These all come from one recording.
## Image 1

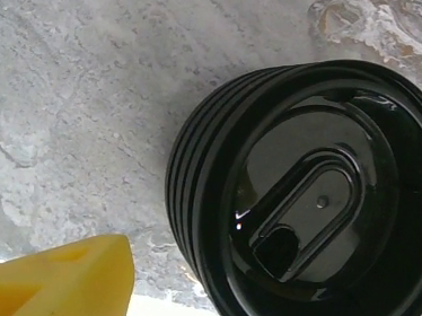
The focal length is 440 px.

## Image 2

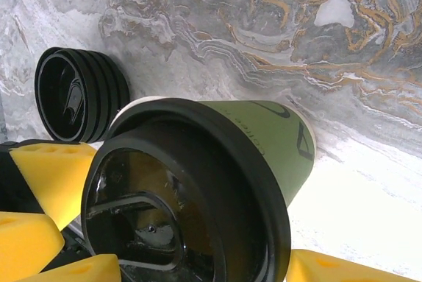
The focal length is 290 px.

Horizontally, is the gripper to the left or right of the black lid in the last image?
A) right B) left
A
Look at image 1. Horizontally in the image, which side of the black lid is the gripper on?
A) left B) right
A
